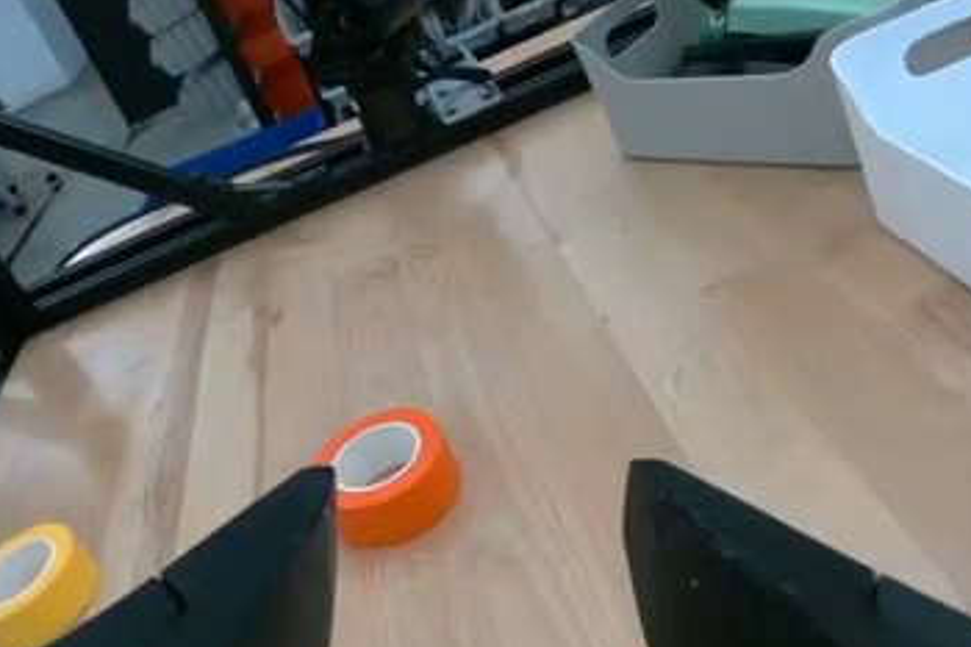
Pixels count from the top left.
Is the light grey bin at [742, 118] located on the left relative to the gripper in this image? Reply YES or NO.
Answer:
NO
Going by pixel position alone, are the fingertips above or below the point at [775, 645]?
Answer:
Above
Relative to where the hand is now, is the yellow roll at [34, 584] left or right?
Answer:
Left
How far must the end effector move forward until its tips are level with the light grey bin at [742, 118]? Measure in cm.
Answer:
40.0 cm
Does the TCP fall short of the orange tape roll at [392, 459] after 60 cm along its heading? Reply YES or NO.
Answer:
NO
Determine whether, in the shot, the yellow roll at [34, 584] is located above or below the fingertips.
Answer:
Below
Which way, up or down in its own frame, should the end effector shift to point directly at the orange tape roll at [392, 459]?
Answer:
Down
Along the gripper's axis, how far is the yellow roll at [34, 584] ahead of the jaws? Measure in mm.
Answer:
252 mm
